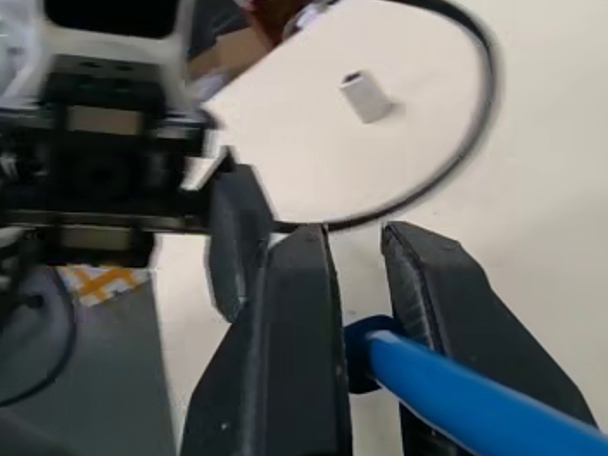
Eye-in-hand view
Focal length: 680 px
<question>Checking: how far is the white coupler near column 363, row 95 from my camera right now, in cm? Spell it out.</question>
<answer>forty-six centimetres</answer>
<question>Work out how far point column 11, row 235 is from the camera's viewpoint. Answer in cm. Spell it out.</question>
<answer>twenty-two centimetres</answer>
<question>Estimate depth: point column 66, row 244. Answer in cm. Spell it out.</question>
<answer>twenty-one centimetres</answer>
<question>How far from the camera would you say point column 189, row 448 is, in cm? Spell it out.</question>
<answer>six centimetres</answer>
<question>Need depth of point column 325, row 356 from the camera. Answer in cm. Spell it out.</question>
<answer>seven centimetres</answer>
